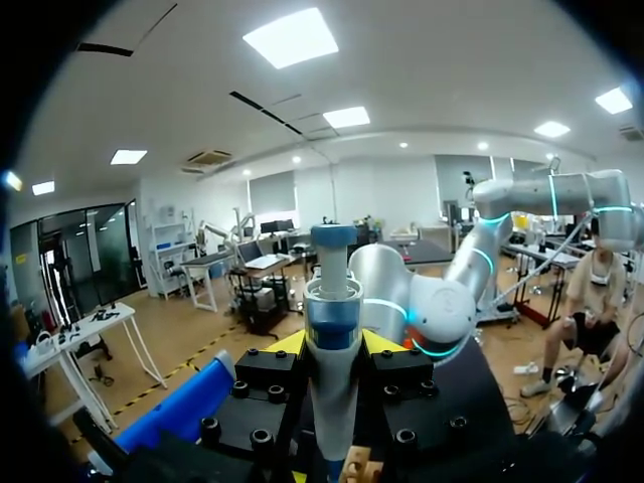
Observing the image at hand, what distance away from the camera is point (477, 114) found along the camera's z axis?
2.133 metres

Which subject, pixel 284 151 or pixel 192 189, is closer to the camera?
pixel 284 151

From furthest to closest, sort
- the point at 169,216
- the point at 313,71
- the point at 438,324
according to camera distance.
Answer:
1. the point at 169,216
2. the point at 313,71
3. the point at 438,324

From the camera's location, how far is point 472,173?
430.4 cm

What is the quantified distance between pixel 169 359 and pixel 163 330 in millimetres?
838

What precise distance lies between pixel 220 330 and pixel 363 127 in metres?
3.701

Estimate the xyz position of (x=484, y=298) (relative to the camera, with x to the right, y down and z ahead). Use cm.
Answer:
(177.2, 54.9, 198.6)

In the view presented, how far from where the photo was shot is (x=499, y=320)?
169.9 centimetres

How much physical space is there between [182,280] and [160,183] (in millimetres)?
2223

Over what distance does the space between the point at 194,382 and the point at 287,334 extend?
2.077 m

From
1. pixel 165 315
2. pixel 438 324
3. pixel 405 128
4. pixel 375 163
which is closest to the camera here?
pixel 438 324

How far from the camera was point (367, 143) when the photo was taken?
3.835 m

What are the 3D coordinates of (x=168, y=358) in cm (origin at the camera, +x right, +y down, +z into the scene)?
(-170.4, 112.2, 152.6)

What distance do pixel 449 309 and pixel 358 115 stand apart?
10.046 ft

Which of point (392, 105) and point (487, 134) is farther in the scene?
point (487, 134)

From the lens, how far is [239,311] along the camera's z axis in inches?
107.13

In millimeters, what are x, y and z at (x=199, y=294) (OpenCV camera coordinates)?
(-2489, 812, 3416)

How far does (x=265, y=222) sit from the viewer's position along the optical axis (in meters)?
5.923

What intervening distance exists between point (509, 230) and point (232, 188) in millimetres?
6461

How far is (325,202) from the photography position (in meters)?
5.468

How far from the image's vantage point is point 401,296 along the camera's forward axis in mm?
288

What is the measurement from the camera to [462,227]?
406.5 centimetres

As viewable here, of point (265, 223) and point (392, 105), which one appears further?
point (265, 223)
